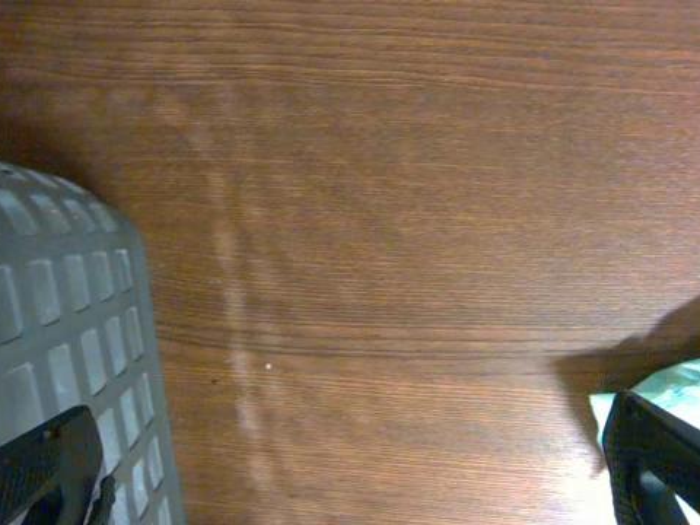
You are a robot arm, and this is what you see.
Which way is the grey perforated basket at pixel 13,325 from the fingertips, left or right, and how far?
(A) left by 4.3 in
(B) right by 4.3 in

A

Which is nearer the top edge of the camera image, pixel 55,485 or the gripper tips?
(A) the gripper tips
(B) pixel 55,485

A

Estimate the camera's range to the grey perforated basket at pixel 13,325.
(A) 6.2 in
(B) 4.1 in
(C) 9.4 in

A

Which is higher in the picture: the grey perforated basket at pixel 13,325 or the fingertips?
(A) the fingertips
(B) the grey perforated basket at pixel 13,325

B

